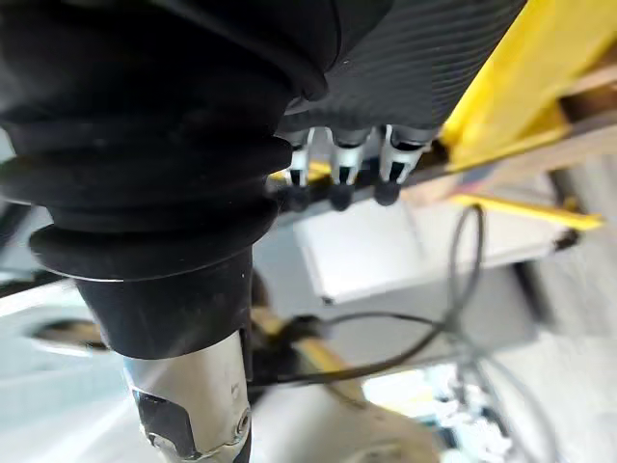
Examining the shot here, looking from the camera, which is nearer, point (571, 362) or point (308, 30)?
point (308, 30)

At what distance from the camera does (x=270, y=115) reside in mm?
60

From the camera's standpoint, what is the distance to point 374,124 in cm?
10.1

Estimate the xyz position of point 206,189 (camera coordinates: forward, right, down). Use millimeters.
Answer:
(56, -18, -10)

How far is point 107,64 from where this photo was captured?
1.53 inches

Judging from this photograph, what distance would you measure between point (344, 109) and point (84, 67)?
2.75 inches

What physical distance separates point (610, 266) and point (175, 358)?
48.69 inches

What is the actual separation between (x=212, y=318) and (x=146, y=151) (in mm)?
47

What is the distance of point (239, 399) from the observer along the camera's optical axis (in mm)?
97

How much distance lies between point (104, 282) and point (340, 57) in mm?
72

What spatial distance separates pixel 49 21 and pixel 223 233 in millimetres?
41

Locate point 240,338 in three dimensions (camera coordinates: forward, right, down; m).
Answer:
(0.090, -0.018, 0.029)

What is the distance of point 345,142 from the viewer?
0.401 feet

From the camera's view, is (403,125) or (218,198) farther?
(403,125)

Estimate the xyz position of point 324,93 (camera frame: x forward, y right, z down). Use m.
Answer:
(0.065, 0.006, -0.034)

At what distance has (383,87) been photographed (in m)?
0.081

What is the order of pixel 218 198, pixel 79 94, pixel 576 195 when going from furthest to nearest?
pixel 576 195 > pixel 218 198 > pixel 79 94

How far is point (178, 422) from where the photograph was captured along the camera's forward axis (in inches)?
3.39

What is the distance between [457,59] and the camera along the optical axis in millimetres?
73

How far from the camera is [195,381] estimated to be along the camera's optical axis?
84 mm

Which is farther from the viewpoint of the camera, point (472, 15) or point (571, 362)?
point (571, 362)

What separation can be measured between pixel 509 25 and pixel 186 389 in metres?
0.130

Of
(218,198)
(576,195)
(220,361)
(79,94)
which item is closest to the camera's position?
(79,94)
